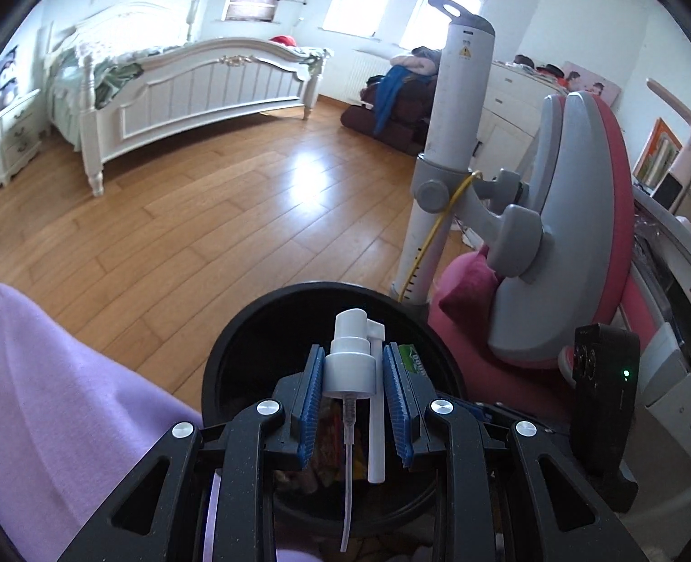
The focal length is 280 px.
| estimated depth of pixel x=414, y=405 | 79 millimetres |
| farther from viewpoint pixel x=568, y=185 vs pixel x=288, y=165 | pixel x=288, y=165 |
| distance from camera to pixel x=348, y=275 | 1012 millimetres |
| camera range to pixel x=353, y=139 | 2117 millimetres |
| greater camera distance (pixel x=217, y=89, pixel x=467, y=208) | pixel x=217, y=89 |
